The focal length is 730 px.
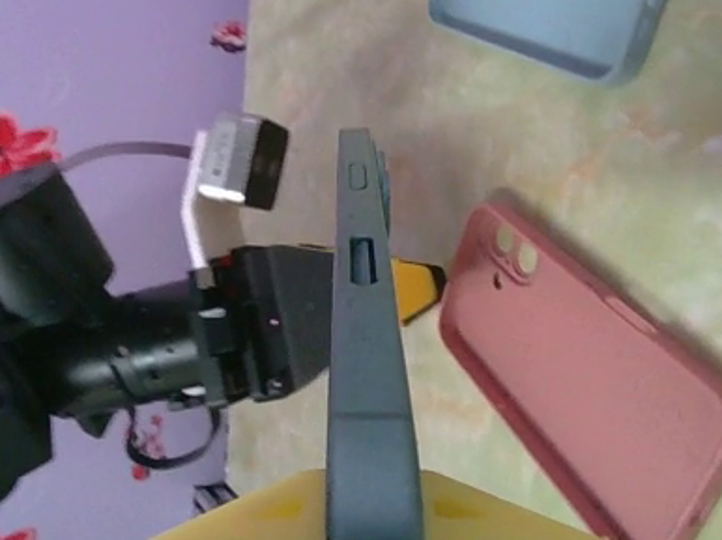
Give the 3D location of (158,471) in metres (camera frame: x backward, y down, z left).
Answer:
(-0.788, 0.214, 0.216)

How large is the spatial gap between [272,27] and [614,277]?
0.46 metres

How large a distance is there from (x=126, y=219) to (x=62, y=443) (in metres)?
0.24

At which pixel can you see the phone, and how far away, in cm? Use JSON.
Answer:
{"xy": [369, 391], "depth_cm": 7.5}

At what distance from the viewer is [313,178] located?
528 mm

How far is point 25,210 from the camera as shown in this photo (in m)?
0.31

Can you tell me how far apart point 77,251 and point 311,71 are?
270 mm

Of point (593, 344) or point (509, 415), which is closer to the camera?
point (593, 344)

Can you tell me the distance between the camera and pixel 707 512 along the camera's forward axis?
0.23 meters

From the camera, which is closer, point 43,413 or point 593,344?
point 593,344

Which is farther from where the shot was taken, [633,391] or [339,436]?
[633,391]

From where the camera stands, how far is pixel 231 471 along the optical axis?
2.276 ft

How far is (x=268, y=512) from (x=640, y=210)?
0.681 feet

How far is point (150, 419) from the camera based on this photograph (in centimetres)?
78.1

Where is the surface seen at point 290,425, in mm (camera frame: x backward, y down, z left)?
(-557, 116, 53)

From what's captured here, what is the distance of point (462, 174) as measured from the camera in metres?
0.35

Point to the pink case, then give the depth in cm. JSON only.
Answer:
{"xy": [597, 391], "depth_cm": 26.8}

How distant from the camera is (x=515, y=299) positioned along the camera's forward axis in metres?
0.31

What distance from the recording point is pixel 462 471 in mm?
348
